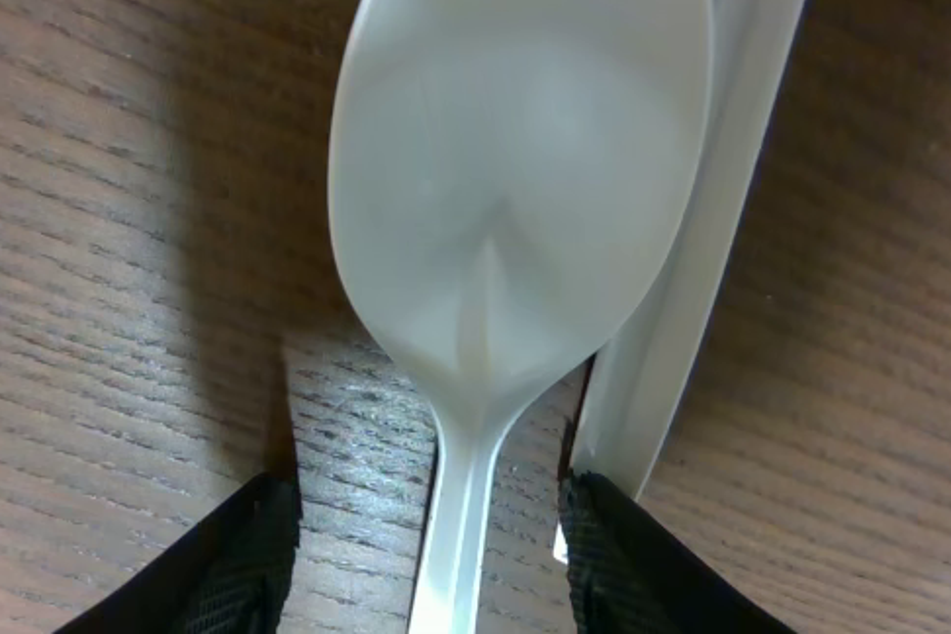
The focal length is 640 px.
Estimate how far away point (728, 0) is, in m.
0.07
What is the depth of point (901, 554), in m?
0.11
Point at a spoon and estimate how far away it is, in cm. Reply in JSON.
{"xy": [527, 73], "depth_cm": 6.7}
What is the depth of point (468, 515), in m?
0.10
